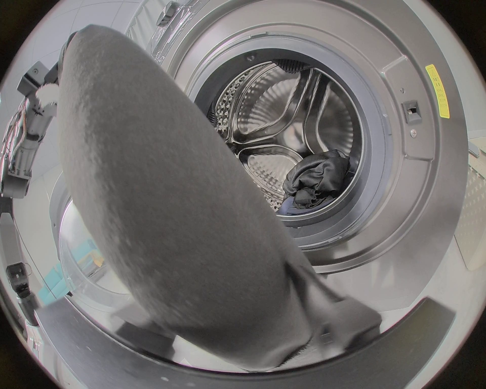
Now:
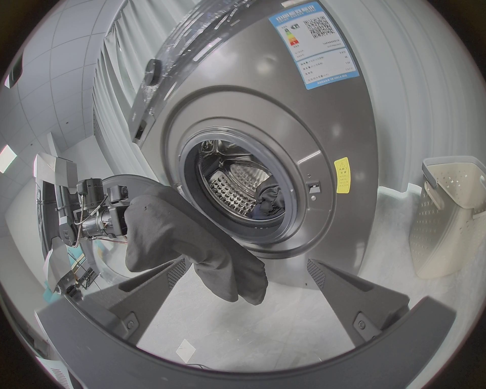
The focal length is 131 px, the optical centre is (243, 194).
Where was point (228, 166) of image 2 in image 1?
[245, 157]
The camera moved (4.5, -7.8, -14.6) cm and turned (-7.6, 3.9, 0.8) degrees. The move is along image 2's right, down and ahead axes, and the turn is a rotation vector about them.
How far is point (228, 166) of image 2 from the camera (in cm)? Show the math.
Same point in image 1: (245, 157)
Lens distortion: small
Corrected for the turn = (245, 157) rotated by (7.6, -3.9, -0.8) degrees = (235, 137)
Disparity in y = 137 − 166 = -29 px
Pixels from centre = 137 − 194 = -57 px
Depth = (focal length × move down − pixels from centre × move ahead) / disparity = (131 × (-7.8) − (-57) × (-14.6)) / (-29) = (-1021.8 − 832.2) / (-29) = -1854 / (-29) = 63.9 cm
